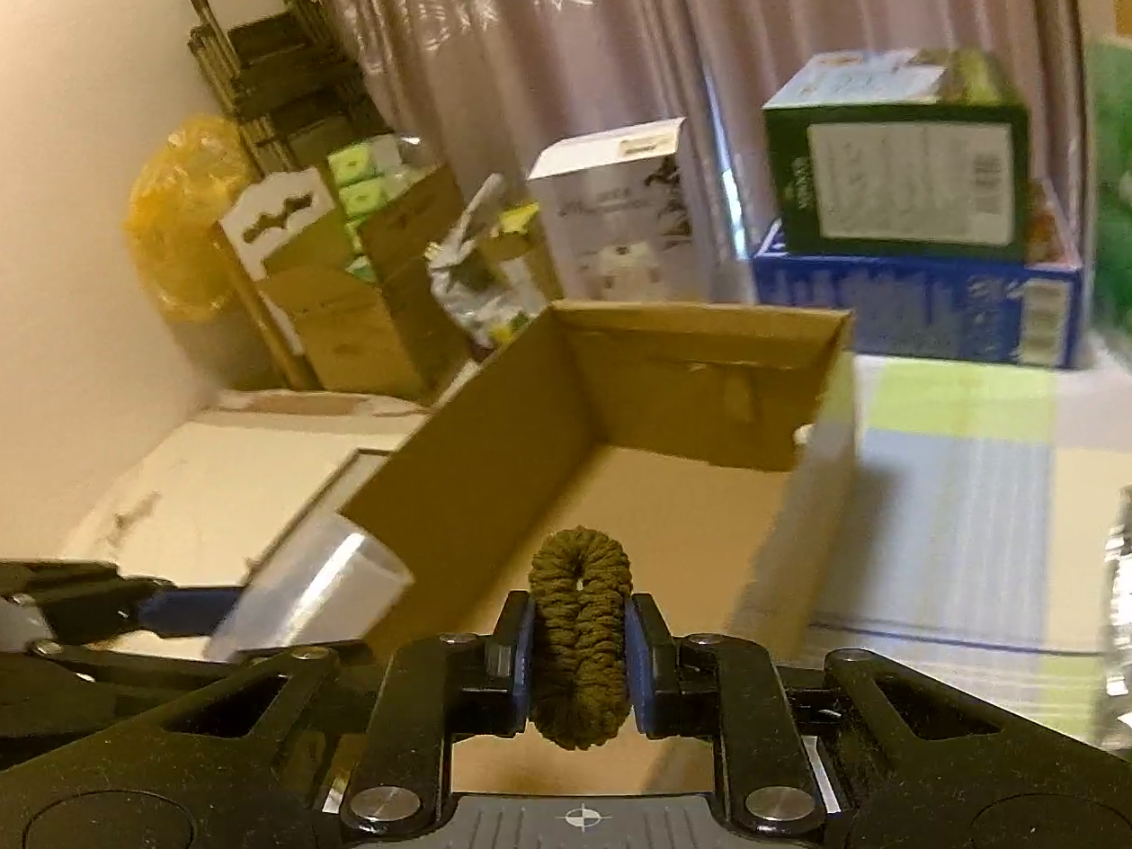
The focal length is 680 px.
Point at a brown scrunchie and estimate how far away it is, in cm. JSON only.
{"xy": [582, 637], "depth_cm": 12.1}
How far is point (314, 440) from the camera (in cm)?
126.2
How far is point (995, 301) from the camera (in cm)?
44.3
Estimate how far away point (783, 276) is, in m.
0.526
